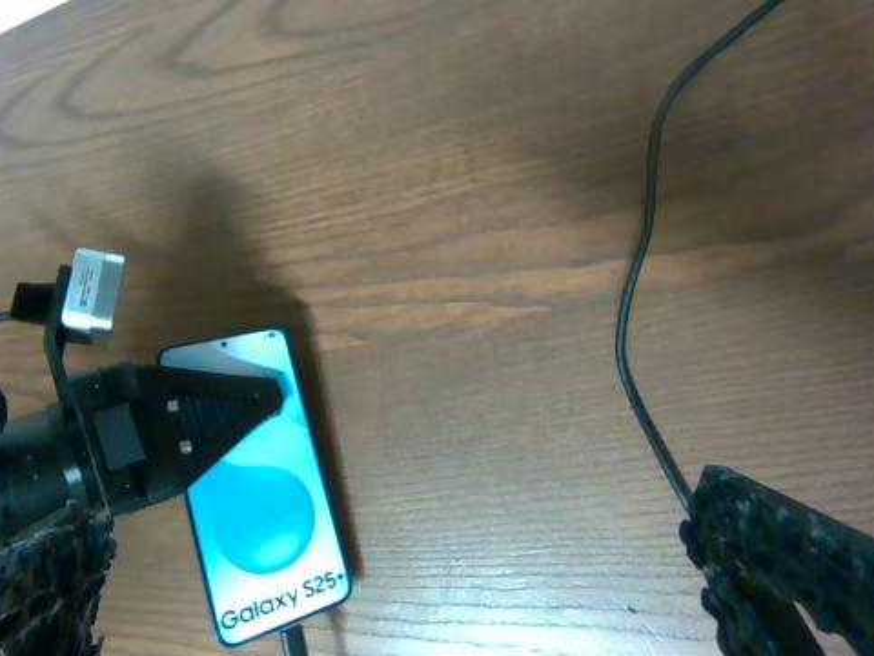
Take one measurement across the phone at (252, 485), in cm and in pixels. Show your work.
Physical size ≈ 7.8 cm
Edges: (185, 501), (320, 470)
Apparent size = √((320 − 185)² + (501 − 470)²) = 139 px
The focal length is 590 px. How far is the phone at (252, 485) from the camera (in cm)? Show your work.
Depth = focal length × physical size / apparent size = 590 × 7.8 / 139 = 33.1 cm
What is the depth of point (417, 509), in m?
0.329
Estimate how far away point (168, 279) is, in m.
0.421
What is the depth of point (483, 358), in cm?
33.0
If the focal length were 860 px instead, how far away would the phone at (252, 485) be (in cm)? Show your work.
Depth = focal length × physical size / apparent size = 860 × 7.8 / 139 = 48.3 cm
